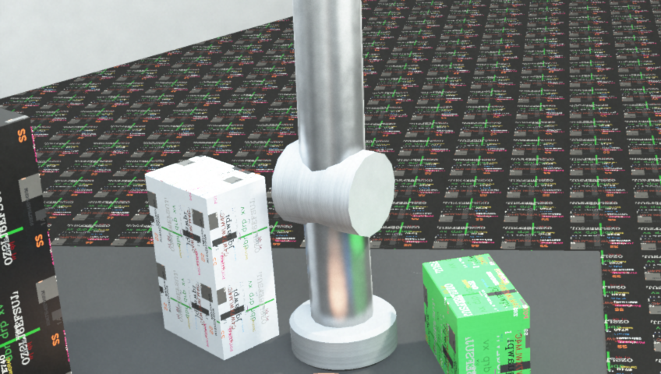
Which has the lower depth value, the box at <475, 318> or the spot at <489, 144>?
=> The box at <475, 318>, by the look of it.
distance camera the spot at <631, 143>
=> I'd estimate 3.47 meters.
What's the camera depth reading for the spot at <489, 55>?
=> I'd estimate 4.39 meters.
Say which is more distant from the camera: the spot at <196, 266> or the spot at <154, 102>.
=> The spot at <154, 102> sits farther back.
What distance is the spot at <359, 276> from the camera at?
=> About 1.12 meters.
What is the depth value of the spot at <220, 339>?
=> Approximately 1.16 meters.
